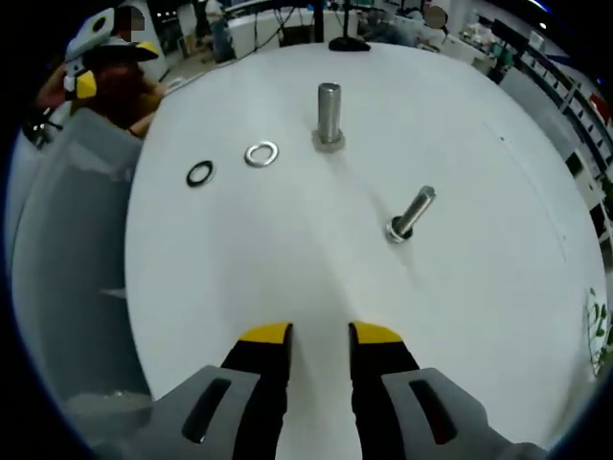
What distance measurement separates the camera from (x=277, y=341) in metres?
0.080

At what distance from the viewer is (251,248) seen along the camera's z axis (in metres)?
0.148

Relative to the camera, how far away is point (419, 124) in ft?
0.676

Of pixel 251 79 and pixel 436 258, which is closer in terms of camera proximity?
pixel 436 258

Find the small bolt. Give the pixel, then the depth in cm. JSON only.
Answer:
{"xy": [412, 213], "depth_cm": 11.4}

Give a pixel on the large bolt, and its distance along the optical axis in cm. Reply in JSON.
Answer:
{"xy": [328, 115], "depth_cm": 15.0}

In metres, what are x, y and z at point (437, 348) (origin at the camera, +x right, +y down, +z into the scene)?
(0.092, 0.084, 0.112)

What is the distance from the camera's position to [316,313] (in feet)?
0.422

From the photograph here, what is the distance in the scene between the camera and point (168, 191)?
17.6cm

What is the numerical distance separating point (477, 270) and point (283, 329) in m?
0.164

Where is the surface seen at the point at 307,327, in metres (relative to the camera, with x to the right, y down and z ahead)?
(-0.003, 0.062, 0.125)

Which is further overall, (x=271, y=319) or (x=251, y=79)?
(x=251, y=79)

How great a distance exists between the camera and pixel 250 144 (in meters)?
0.194

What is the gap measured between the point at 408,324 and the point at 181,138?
1.071 feet

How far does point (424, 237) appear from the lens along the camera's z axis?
14.7 cm

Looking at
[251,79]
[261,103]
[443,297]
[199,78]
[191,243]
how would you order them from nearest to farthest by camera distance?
[443,297] → [191,243] → [261,103] → [251,79] → [199,78]

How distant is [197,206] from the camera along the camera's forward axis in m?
0.166

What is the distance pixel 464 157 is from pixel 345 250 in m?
0.196

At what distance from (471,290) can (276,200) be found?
0.598 feet
